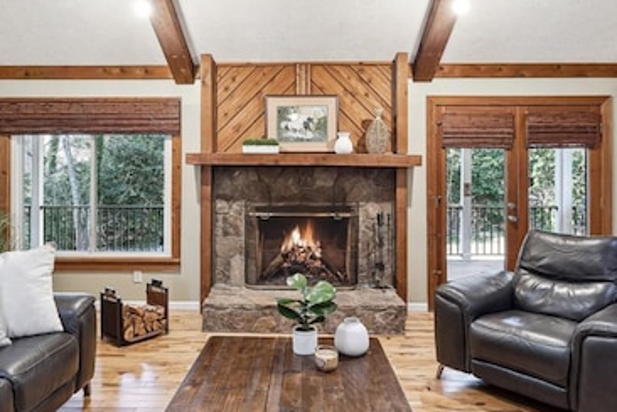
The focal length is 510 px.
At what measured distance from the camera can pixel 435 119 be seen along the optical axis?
4.91 meters

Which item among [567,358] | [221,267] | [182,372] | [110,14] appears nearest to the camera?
[567,358]

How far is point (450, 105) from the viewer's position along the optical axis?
4.91m

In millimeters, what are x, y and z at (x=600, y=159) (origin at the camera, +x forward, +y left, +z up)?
(4999, -2845, 462)

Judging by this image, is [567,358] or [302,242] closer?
[567,358]

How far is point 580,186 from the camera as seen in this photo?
5095 mm

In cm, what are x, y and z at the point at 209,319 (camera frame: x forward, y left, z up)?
(430, 84, -95)

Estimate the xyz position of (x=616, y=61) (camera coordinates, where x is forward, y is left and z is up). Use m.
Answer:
(4.84, -2.93, 1.38)

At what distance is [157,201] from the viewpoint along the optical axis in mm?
5117

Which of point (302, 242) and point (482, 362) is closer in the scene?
point (482, 362)

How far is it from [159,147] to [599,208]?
4390 mm

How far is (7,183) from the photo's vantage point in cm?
489

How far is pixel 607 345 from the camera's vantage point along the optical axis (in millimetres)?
2595

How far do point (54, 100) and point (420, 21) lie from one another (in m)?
3.50

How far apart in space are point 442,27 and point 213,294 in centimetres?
298

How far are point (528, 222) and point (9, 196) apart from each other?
509 centimetres

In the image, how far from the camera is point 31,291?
2.73 metres

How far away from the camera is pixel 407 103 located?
4.81 metres

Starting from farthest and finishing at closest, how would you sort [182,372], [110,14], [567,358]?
[110,14] → [182,372] → [567,358]

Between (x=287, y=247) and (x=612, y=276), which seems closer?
(x=612, y=276)

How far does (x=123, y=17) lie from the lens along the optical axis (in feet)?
13.6

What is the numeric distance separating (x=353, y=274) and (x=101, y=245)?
2.56 metres

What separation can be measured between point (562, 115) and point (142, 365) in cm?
435
